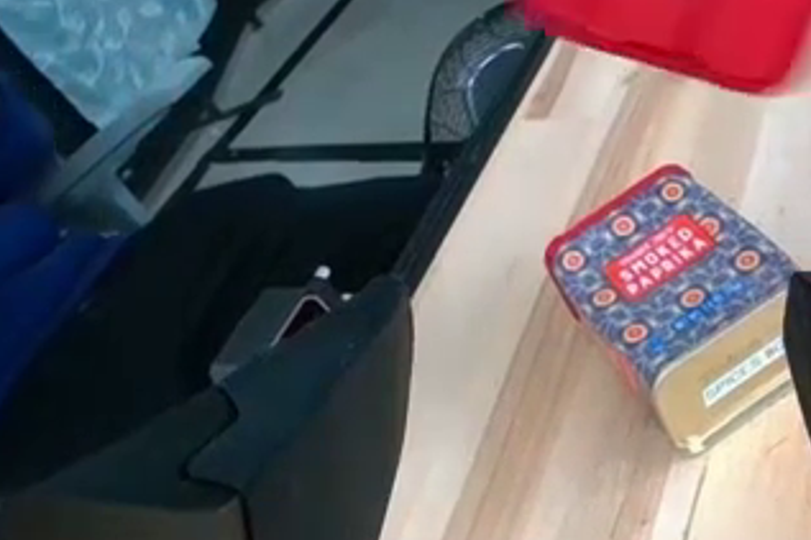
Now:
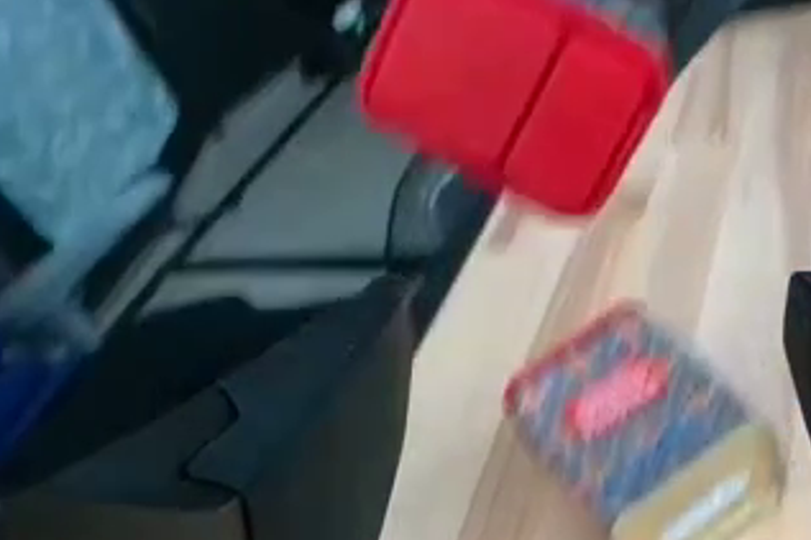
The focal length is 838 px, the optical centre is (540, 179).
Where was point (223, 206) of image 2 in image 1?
[264, 94]
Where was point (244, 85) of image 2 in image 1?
out of view
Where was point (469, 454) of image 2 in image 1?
[510, 316]
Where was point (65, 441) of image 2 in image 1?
[119, 311]
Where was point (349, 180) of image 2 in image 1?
[387, 68]
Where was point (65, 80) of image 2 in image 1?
out of view
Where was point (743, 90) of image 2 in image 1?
out of view
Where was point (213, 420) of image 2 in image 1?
on the gripper
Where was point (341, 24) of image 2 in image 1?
out of view
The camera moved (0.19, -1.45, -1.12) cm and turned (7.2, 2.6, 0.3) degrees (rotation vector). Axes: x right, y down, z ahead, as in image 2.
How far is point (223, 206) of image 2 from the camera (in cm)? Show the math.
Same point in image 1: (264, 94)
Lens distortion: small
Corrected for the turn = (264, 94) rotated by (-7.2, -2.6, -0.3) degrees = (222, 201)
Shift in y = 201 − 206 = -5 px, too small to triangulate
Estimated depth ≈ 253.4 cm
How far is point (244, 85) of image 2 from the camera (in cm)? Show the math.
Same point in image 1: out of view, so can't triangulate
Estimated depth ≈ 316.7 cm
